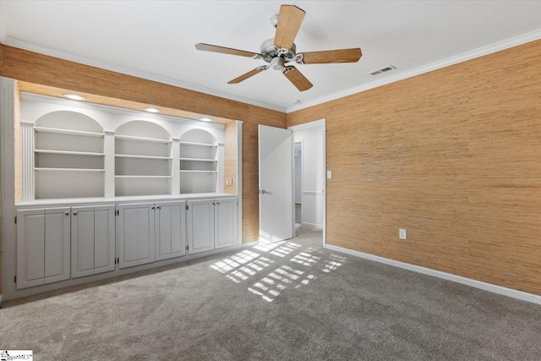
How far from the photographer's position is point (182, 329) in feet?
6.72

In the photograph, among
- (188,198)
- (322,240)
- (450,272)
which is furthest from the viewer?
(322,240)

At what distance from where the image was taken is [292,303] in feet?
8.04

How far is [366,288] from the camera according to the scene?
2.78 m

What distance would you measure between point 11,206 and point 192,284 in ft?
6.58

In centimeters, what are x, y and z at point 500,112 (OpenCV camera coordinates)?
(243, -71, 263)

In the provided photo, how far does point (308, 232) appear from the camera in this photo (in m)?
5.59

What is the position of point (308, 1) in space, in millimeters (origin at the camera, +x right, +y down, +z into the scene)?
(304, -1418, 1971)

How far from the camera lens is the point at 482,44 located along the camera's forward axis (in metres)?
2.64

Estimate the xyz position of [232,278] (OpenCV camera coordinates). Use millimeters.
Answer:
(-465, 1213, 3082)

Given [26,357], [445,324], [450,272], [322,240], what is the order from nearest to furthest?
1. [26,357]
2. [445,324]
3. [450,272]
4. [322,240]

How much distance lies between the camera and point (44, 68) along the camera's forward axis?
2709 mm

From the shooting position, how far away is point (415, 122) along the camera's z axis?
129 inches

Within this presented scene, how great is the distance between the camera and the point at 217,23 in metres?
2.28

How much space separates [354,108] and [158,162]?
327 cm

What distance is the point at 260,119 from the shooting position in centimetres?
469

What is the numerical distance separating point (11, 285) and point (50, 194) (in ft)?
3.63

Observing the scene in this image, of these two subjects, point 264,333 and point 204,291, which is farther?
point 204,291

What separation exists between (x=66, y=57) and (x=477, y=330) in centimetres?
482

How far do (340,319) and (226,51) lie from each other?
8.19 feet

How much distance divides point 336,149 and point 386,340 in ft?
9.54

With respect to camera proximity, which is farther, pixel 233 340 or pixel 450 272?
pixel 450 272

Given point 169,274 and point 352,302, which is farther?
point 169,274
